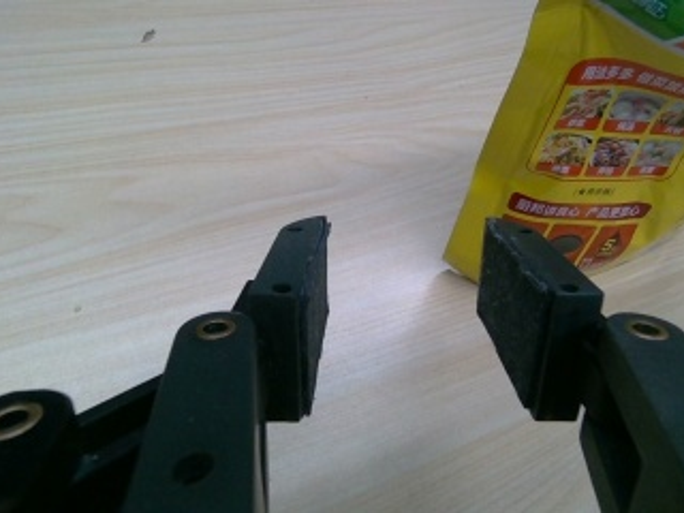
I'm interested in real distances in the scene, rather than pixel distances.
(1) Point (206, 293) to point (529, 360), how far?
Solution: 12.6 cm.
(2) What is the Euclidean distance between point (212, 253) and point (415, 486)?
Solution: 11.3 cm.
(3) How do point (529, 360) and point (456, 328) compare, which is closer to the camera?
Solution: Point (529, 360).
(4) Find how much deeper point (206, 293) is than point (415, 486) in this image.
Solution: 3.8 cm.
